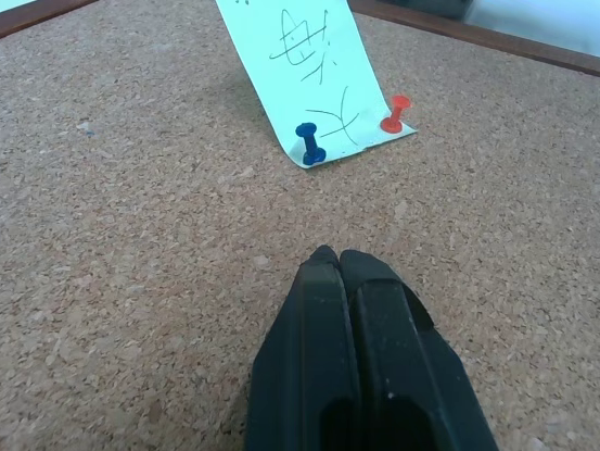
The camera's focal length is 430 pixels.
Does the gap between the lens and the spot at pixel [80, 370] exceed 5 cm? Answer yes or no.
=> yes
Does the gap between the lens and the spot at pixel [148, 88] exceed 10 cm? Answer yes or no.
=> yes
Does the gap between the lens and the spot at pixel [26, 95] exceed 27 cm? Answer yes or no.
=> no
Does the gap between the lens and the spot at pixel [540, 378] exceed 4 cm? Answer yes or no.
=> yes
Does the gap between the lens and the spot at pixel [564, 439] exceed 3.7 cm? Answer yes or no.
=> yes
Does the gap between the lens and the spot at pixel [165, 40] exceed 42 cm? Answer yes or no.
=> no
